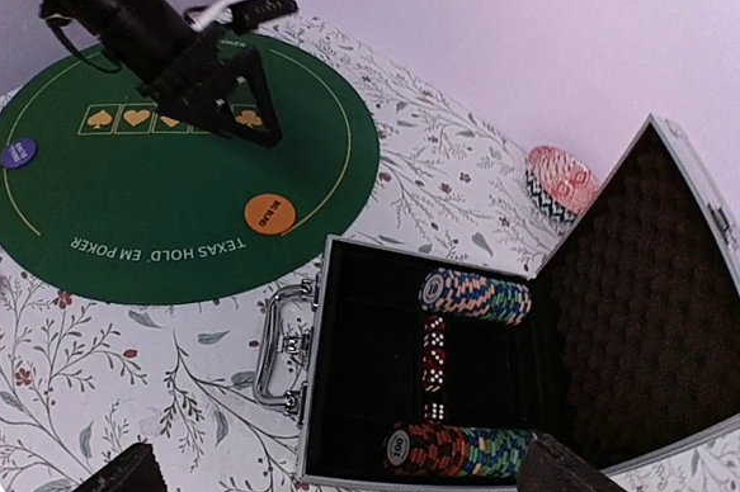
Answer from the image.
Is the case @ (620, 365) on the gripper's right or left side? Right for the case @ (620, 365).
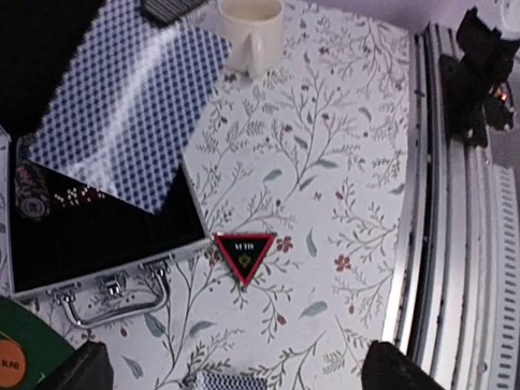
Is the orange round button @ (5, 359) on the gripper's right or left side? Left for the orange round button @ (5, 359).
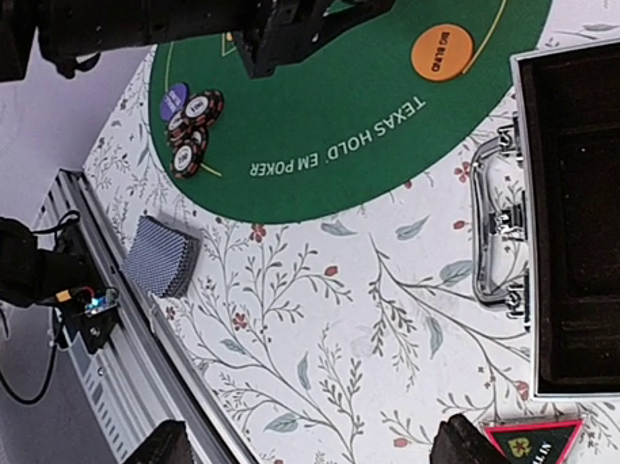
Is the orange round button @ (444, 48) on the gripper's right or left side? Right for the orange round button @ (444, 48).
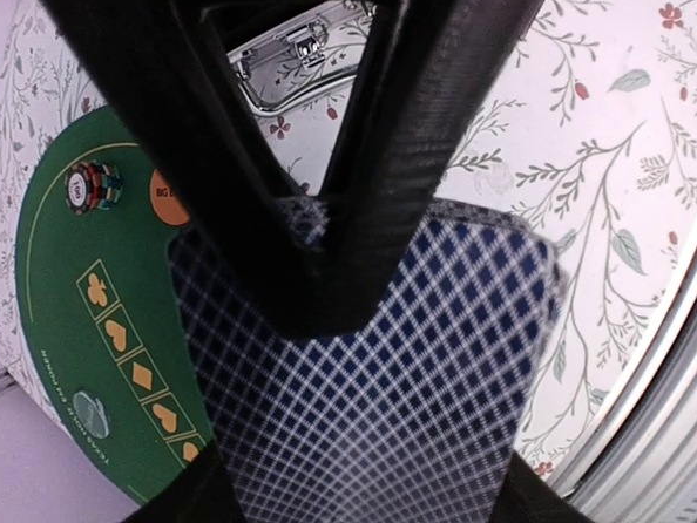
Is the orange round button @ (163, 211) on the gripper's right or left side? Left for the orange round button @ (163, 211).
